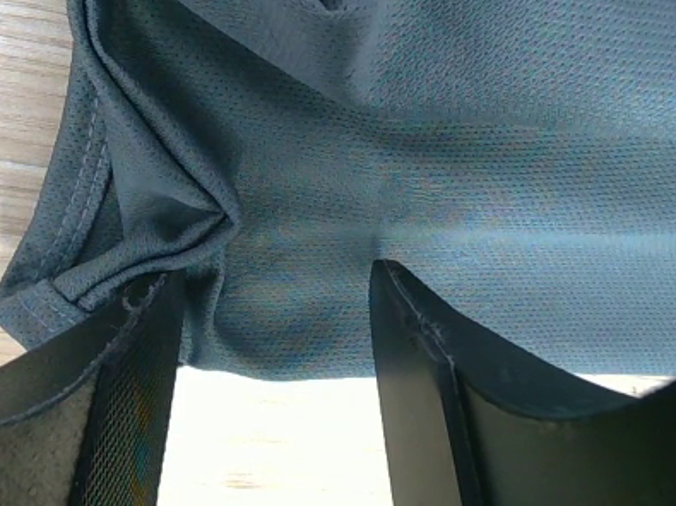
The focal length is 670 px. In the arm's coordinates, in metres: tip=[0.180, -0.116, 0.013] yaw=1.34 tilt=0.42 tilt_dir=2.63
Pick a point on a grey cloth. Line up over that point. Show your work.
Grey cloth: pixel (497, 35)
Going straight down, the gripper lands at: (280, 270)
Offset right in the image ≈ 0.037 m
Offset up in the image ≈ 0.055 m
Image right, in the arm's axes = (cos(yaw), sin(yaw)) = (cos(1.34), sin(1.34)) = (0.229, 0.973)
Image up, in the arm's axes = (-sin(yaw), cos(yaw)) = (-0.973, 0.229)
Move = offset right × image right + offset up × image up = 0.037 × (0.229, 0.973) + 0.055 × (-0.973, 0.229) = (-0.045, 0.049) m
New position = tip + move = (0.180, -0.116) + (-0.045, 0.049) = (0.135, -0.067) m
Length of the move = √((-0.045)² + 0.049²) = 0.067 m
Lined up before the move (within 0.02 m)? 0.067 ≥ 0.02, so no
